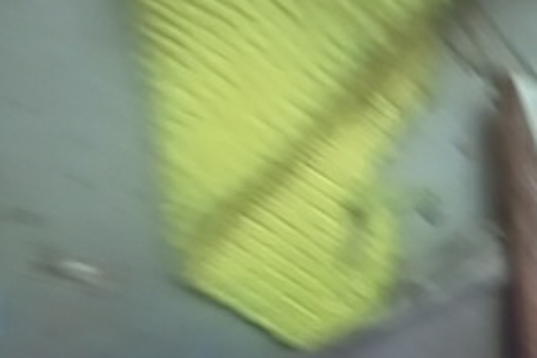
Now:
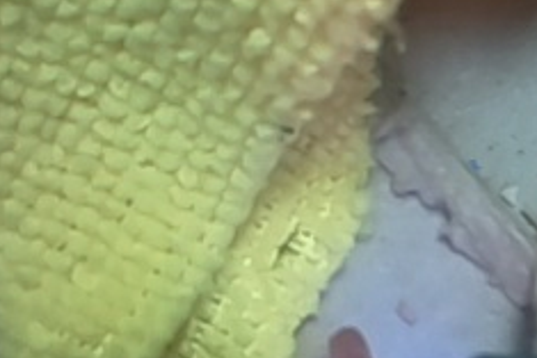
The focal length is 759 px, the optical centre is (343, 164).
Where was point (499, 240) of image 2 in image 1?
[529, 105]
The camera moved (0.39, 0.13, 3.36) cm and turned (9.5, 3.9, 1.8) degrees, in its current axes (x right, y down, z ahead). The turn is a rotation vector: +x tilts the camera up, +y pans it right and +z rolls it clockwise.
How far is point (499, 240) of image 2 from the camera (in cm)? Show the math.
Match in image 1: (529, 105)
Lens distortion: small
With the camera's turn undone = (529, 105) rotated by (-9.5, -3.9, -1.8) degrees = (475, 226)
Shift in x = 475 - 499 = -24 px
Pixels from centre = 475 - 343 = 132 px
Depth = (focal length * move right - pixels from centre * move ahead) / shift = (759 * 0.39 - 132 * 3.36) / (-24) = (296.01 - 443.52) / (-24) = -147.51 / (-24) = 6.1 cm
